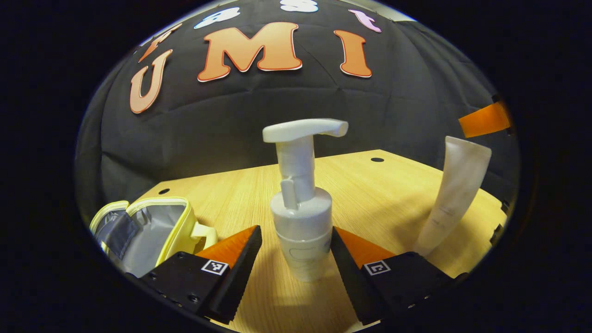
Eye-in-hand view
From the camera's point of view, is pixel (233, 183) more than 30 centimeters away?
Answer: yes
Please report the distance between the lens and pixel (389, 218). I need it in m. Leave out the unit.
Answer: 0.23
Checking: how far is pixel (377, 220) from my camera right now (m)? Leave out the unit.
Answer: 0.23
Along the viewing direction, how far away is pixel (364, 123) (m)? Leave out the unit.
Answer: 0.60
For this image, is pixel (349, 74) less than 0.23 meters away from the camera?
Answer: no
